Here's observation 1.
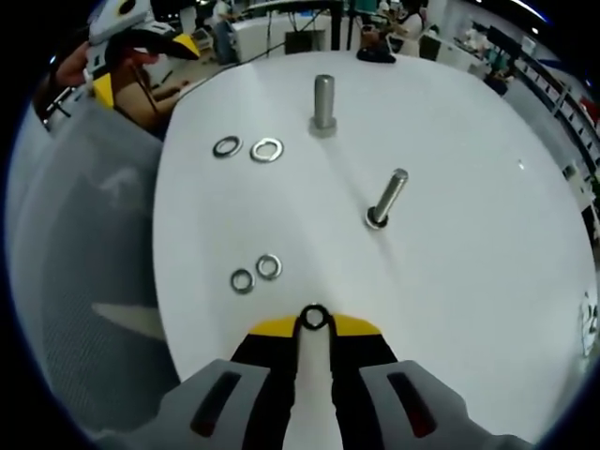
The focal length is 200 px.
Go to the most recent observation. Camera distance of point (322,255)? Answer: about 14.5 centimetres
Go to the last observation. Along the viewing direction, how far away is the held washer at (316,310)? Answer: about 12.8 centimetres
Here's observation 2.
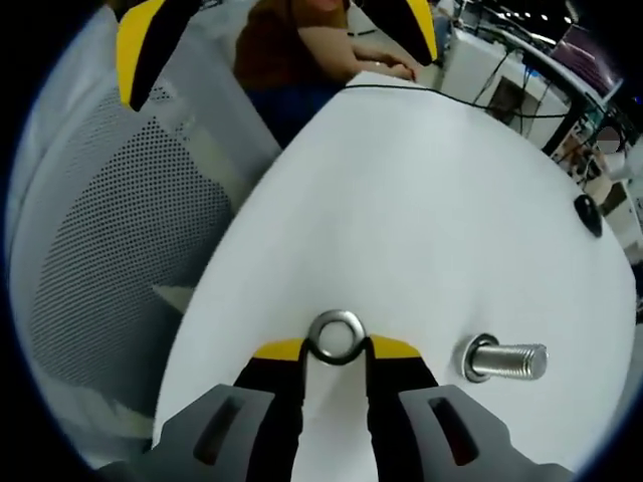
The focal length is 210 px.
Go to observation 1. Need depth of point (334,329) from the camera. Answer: about 8.8 centimetres
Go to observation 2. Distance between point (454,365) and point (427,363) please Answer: about 2.2 centimetres
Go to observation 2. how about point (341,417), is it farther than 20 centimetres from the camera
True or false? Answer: false
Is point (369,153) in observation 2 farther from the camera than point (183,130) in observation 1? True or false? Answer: false
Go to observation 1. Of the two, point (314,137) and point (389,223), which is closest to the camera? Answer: point (389,223)
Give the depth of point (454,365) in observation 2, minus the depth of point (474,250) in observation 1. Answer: -2.7 centimetres
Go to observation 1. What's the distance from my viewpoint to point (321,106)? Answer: about 17.0 centimetres
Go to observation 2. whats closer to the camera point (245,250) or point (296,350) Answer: point (296,350)
